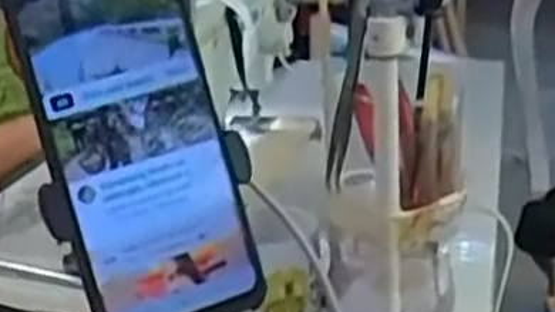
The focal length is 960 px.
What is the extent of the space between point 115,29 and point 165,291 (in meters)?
0.117

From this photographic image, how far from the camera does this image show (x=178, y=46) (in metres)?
0.428

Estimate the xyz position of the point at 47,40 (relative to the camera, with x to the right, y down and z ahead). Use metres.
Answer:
(-0.099, -0.050, 0.409)

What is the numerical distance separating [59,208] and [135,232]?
0.035 metres

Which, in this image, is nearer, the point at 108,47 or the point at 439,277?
the point at 108,47

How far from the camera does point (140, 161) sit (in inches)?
16.57

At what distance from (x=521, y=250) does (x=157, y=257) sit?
49.98 inches

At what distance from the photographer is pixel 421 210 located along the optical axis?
2.172 ft

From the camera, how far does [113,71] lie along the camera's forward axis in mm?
417

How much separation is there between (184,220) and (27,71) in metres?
0.095

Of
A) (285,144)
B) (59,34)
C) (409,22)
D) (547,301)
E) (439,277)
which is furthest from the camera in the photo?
(547,301)

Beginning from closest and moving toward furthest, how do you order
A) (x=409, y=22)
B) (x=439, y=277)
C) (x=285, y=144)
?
(x=409, y=22), (x=439, y=277), (x=285, y=144)

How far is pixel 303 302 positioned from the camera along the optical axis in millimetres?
720

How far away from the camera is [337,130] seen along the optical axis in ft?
2.233

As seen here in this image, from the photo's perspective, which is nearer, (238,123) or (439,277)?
(439,277)

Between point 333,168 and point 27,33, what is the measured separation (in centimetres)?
33.8

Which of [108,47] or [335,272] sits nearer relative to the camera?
[108,47]

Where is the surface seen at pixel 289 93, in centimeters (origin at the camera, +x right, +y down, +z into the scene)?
(1.7, -8.8, 136.2)

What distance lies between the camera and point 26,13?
1.330ft

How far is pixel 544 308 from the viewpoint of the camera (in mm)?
1597

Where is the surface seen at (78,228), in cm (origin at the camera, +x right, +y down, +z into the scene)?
(-8.5, 3.1, 41.1)

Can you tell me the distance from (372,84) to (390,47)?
3.2 cm

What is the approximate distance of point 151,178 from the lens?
424 mm
